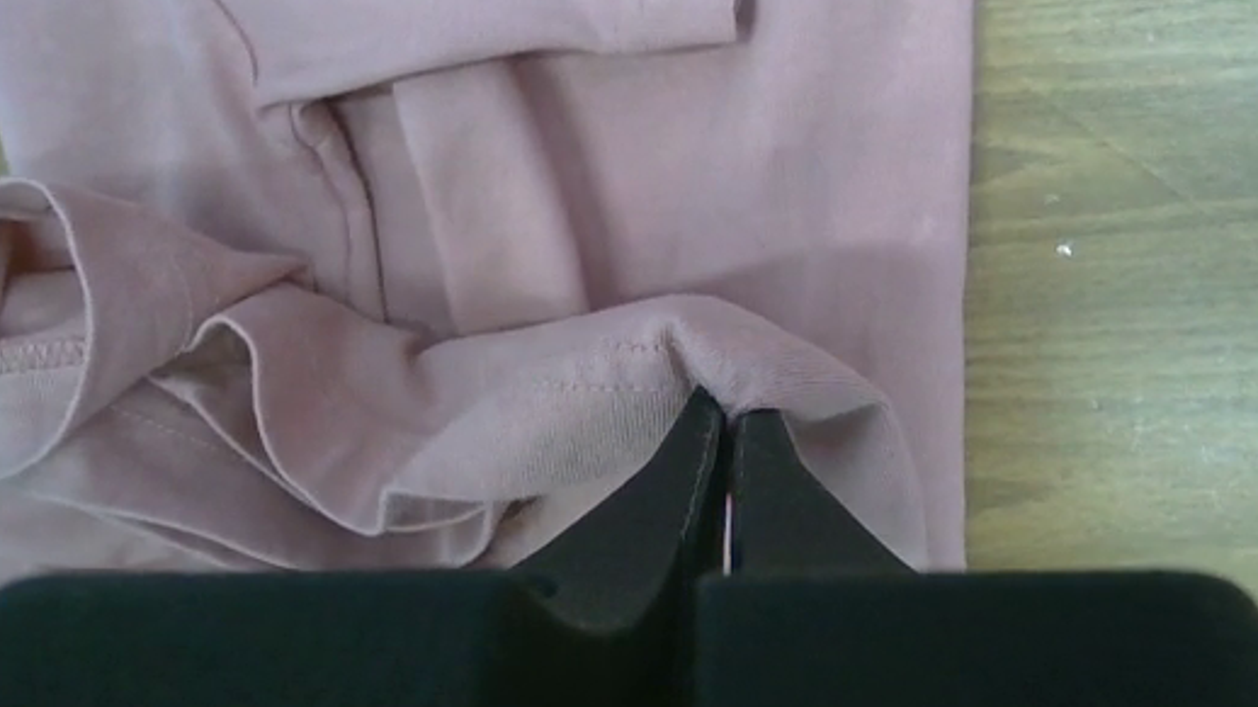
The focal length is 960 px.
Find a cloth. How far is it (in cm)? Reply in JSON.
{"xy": [482, 64], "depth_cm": 19.3}
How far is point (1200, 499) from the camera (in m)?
0.20
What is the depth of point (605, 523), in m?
0.09
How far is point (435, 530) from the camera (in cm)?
18.4
